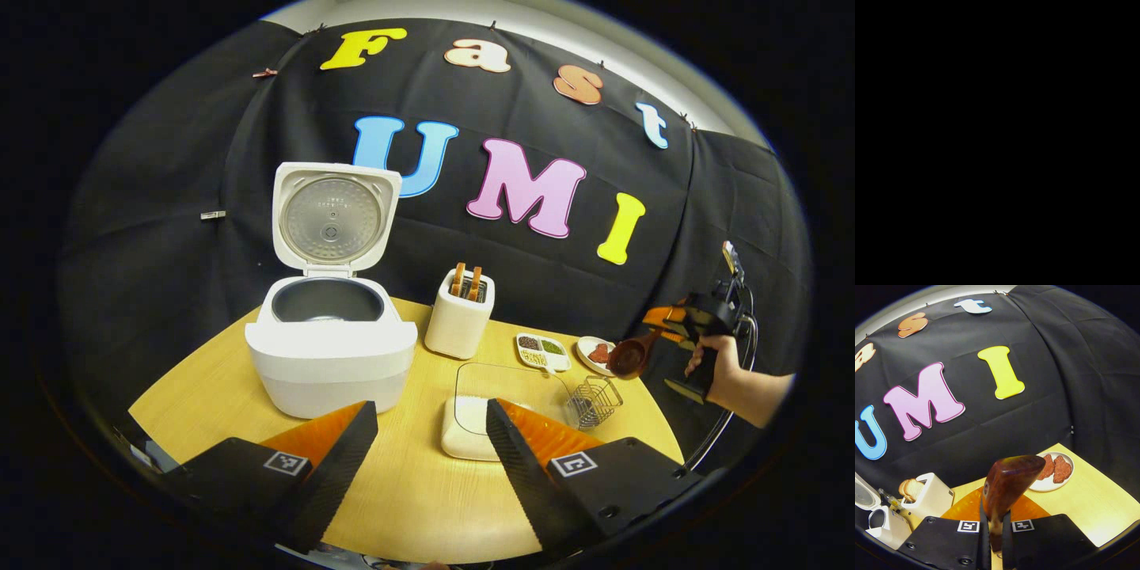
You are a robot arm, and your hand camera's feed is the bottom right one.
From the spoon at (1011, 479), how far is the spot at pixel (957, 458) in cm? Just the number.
59
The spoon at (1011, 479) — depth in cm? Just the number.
6
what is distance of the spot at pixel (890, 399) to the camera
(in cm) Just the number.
43
